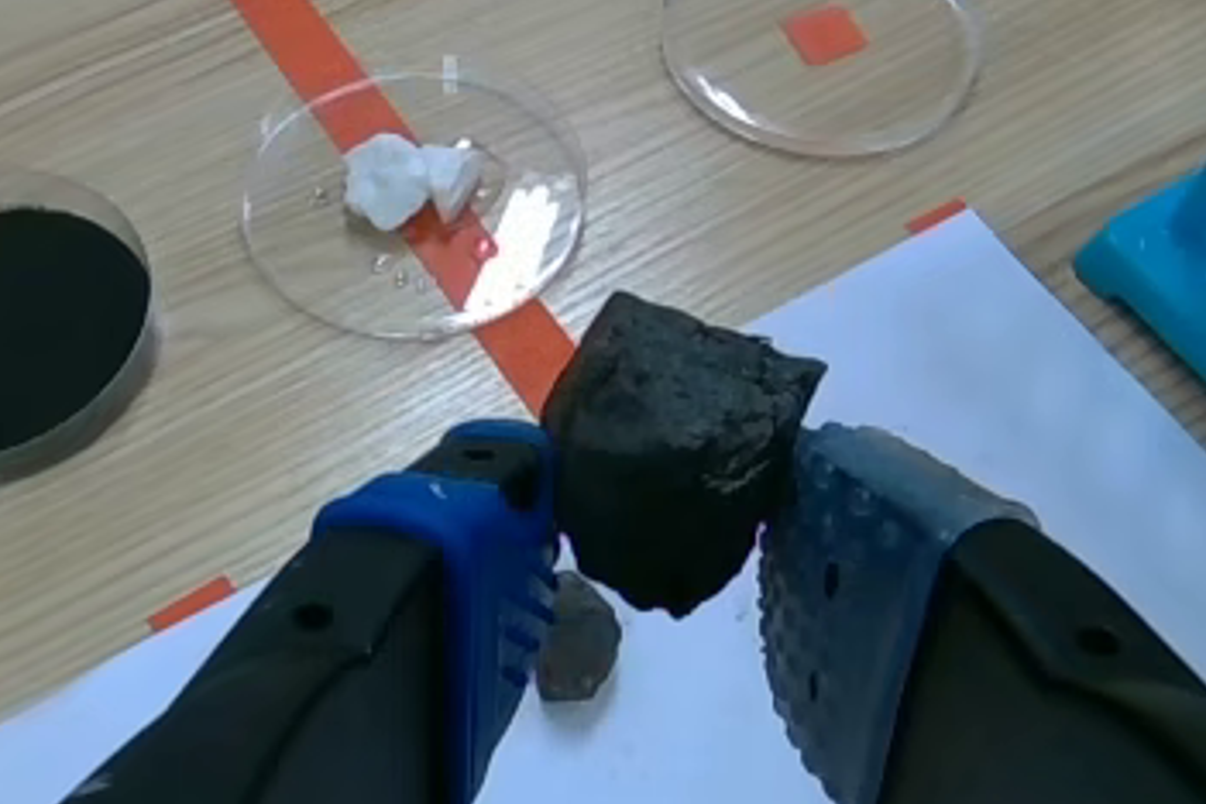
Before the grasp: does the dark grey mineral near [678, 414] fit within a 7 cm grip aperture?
Yep.
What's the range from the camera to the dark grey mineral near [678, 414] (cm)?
14.3
